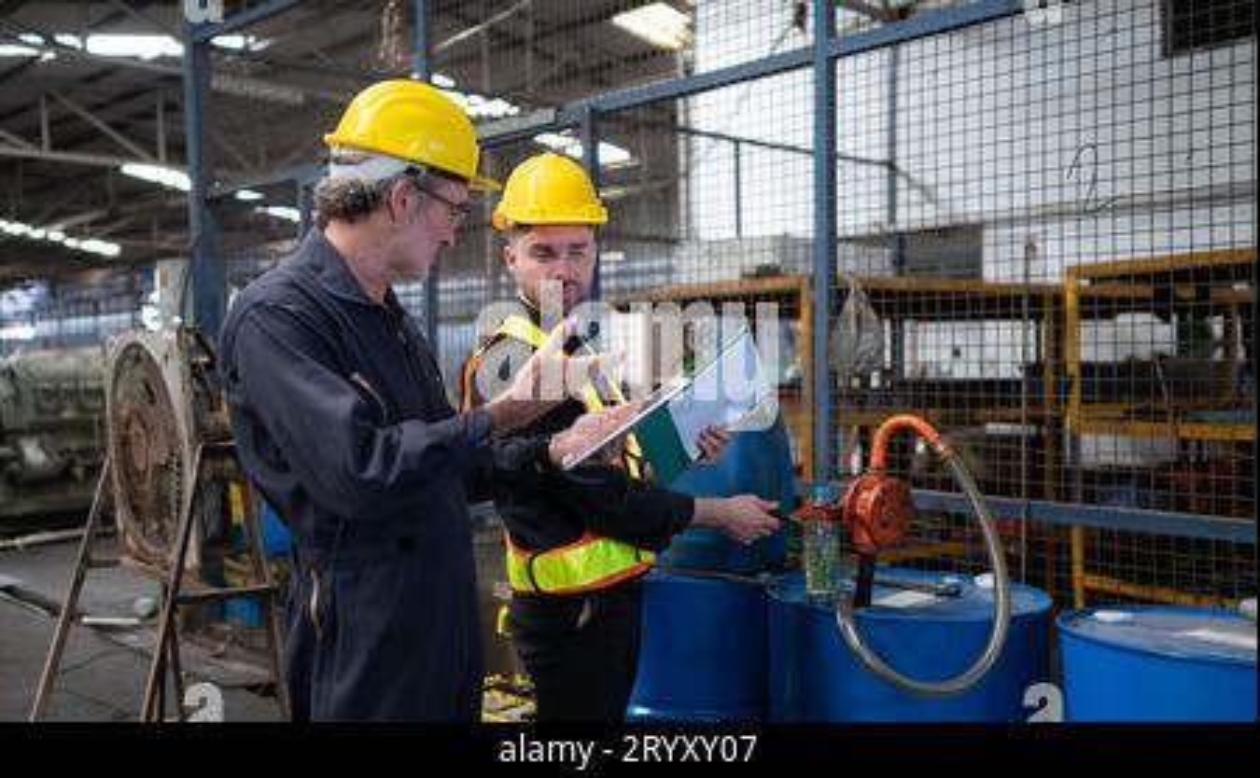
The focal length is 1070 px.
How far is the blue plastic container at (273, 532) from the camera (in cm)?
548.4
